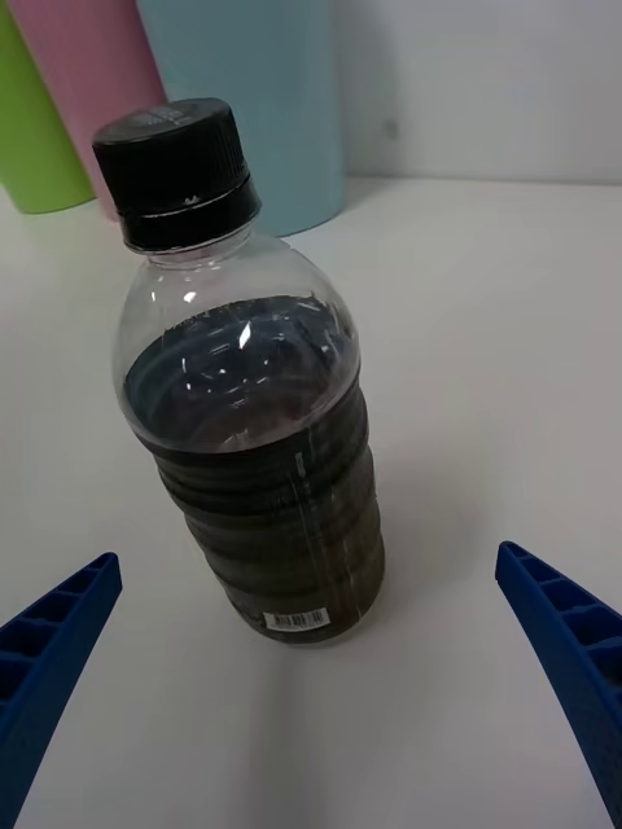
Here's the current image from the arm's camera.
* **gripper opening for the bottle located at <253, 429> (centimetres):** 6.5
